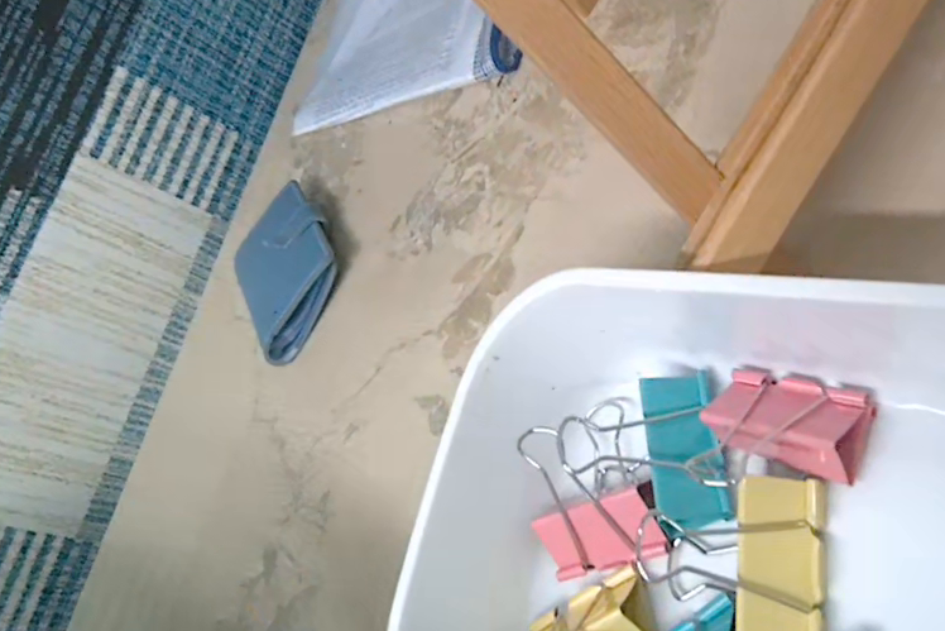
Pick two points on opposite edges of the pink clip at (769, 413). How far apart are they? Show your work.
Actual span ≈ 5.2 cm
Edge pixels: (716, 399), (867, 441)
Span in pixels = sqrt((867 - 716)^2 + (441 - 399)^2) = 157 px
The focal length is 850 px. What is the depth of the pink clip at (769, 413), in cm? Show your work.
Depth = focal length * actual span / span in pixels = 850 * 5.2 / 157 = 28.2 cm
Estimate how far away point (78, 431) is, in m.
0.659
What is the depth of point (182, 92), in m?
0.698
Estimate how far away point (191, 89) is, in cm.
70.2
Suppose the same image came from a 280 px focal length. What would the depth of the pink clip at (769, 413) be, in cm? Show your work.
Depth = focal length * actual span / span in pixels = 280 * 5.2 / 157 = 9.3 cm
